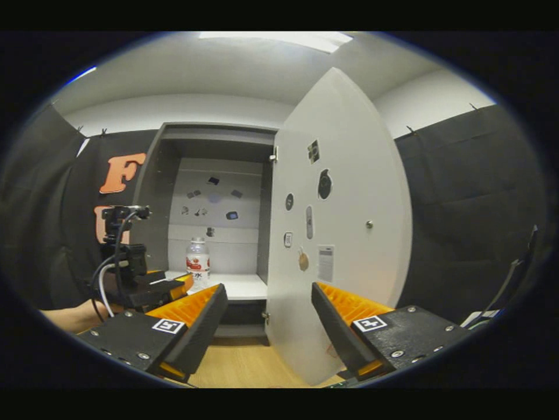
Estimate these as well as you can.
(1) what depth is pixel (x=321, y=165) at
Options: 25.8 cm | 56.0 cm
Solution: 25.8 cm
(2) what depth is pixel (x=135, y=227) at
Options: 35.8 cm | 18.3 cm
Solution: 35.8 cm
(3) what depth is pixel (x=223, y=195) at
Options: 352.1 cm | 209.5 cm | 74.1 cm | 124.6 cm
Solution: 74.1 cm
